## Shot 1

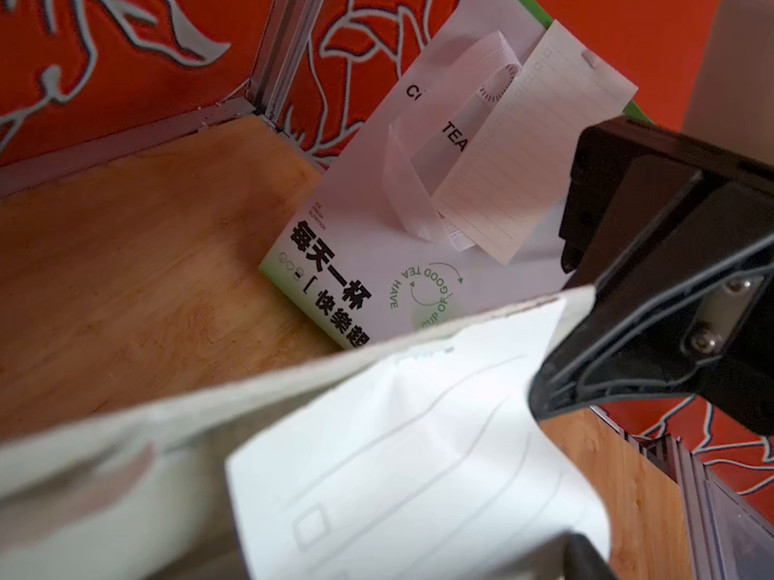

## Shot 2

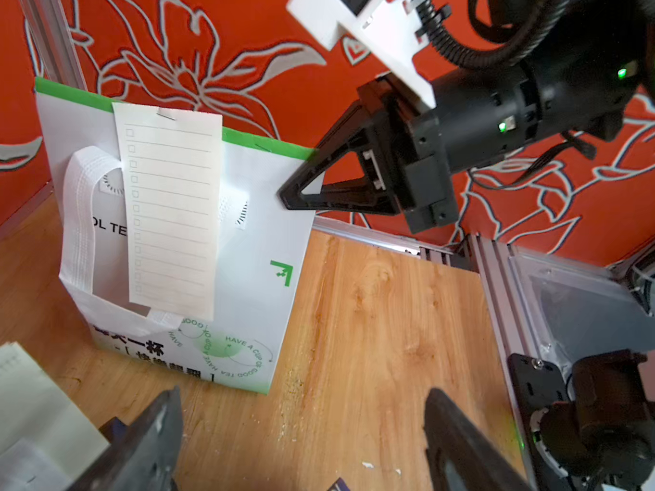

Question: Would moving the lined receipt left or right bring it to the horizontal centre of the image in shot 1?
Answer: left

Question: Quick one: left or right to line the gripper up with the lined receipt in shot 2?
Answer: left

